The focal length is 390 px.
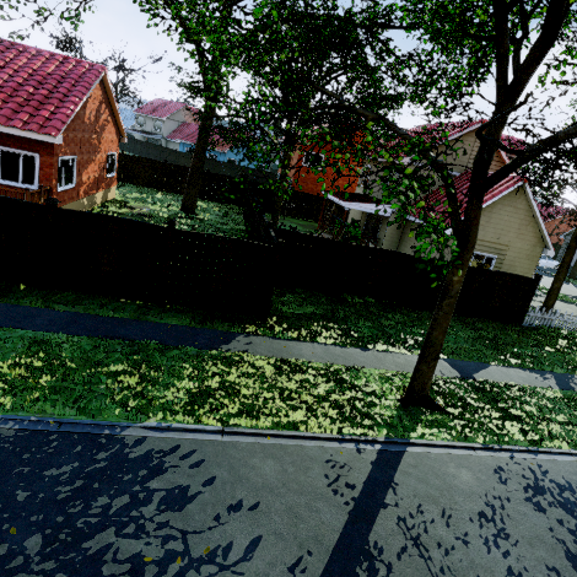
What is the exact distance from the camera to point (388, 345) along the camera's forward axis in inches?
502

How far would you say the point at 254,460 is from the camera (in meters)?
7.08

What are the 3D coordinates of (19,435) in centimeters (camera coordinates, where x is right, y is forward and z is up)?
(-438, 663, -240)

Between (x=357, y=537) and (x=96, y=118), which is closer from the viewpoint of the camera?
(x=357, y=537)

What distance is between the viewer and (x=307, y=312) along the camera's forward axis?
13.5 m

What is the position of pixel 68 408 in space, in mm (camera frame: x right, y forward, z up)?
(-3934, 7234, -2149)

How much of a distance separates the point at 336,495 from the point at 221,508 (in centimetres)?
197

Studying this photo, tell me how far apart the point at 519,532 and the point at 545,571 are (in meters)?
0.68

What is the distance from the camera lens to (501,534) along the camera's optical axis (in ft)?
21.6

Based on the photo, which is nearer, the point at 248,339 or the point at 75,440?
the point at 75,440

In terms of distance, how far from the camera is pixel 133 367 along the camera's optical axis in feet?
29.0

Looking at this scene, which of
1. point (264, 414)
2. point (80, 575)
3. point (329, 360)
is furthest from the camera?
point (329, 360)

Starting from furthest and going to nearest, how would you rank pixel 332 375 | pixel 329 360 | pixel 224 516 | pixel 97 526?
pixel 329 360, pixel 332 375, pixel 224 516, pixel 97 526

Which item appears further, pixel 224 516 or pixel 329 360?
pixel 329 360

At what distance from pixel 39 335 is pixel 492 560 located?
9.91m

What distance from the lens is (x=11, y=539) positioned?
16.6ft

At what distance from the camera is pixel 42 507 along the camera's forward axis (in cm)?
552

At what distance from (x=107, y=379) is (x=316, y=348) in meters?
5.63

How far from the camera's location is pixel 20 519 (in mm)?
5301

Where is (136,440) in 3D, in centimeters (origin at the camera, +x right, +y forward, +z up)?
(-264, 703, -266)

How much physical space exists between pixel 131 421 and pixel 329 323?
295 inches

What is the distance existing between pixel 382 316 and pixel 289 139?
12.5 metres

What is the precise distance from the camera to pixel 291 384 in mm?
9386
